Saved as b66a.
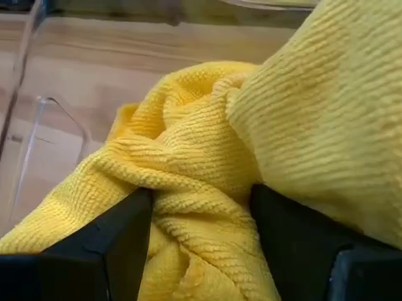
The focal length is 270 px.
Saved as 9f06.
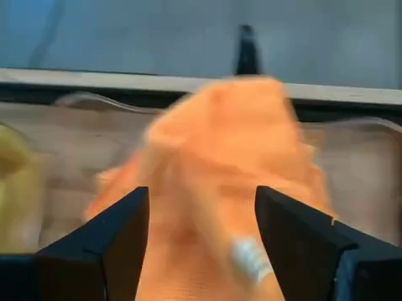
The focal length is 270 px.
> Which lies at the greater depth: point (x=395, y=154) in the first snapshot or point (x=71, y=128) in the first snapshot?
point (x=71, y=128) in the first snapshot
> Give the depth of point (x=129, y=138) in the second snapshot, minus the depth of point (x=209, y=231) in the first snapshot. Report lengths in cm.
20.8
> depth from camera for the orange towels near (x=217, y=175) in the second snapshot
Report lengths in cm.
20.9
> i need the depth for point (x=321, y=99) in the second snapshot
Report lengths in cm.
27.7
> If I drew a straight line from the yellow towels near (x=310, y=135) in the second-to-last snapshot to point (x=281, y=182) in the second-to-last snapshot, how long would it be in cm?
1.7
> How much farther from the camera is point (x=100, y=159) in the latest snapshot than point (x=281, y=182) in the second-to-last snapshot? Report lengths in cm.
21.4
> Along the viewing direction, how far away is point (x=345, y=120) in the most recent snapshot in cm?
27.9
